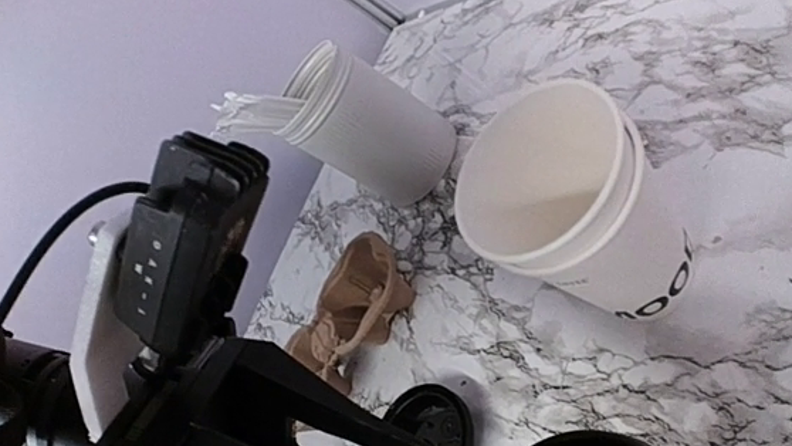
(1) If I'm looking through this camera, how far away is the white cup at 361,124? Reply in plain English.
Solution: In camera coordinates, the white cup at 361,124 has a depth of 42.2 cm.
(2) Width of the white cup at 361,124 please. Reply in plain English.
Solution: A gripper closing on the white cup at 361,124 needs an opening of about 9.7 cm.
